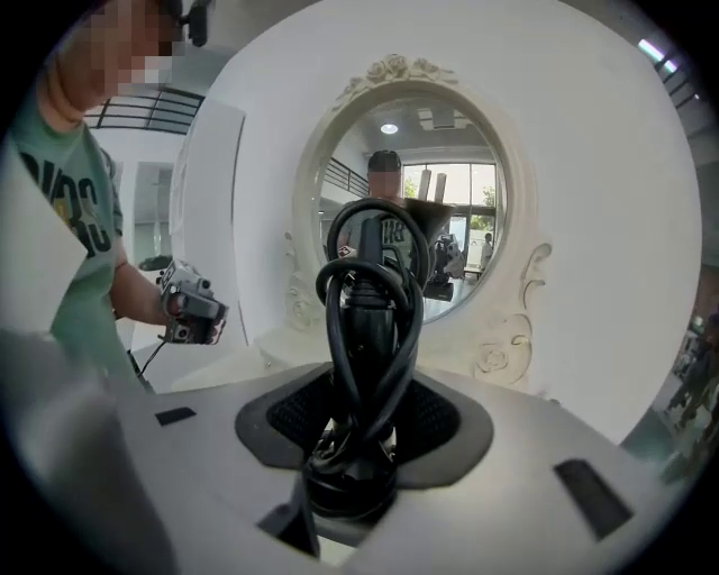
Question: Looking at this photo, is point (512, 210) farther from the camera than point (416, 313)?
[A] Yes [B] No
Answer: A

Question: Is point (412, 284) in excess of 50 millimetres from the lens?
[A] No [B] Yes
Answer: B

Question: What is the distance between the camera and point (438, 349)?
[A] 101 millimetres [B] 332 millimetres [C] 183 millimetres
Answer: B

Question: need distance point (512, 210) to point (292, 331)
[A] 341 millimetres [B] 647 millimetres
Answer: B

Question: Between point (516, 231) and point (244, 251), how much farther out is the latter?
[A] 282 millimetres [B] 489 millimetres
Answer: B

